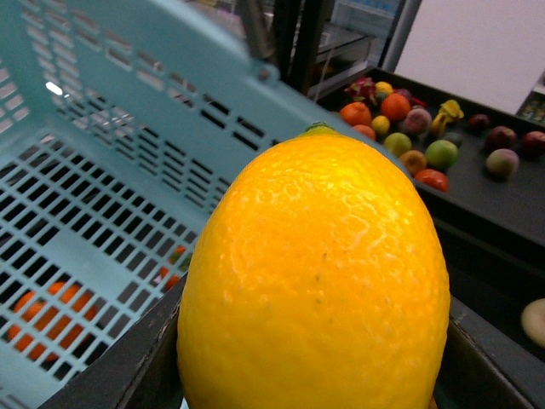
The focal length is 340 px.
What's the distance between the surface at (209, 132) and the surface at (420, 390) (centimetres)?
roughly 23.9 centimeters
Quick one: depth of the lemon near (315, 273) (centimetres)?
roughly 6.0 centimeters
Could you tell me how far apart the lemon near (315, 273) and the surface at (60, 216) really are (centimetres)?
roughly 34.1 centimeters
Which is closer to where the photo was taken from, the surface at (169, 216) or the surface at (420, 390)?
the surface at (420, 390)
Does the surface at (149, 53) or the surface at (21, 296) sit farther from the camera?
the surface at (21, 296)
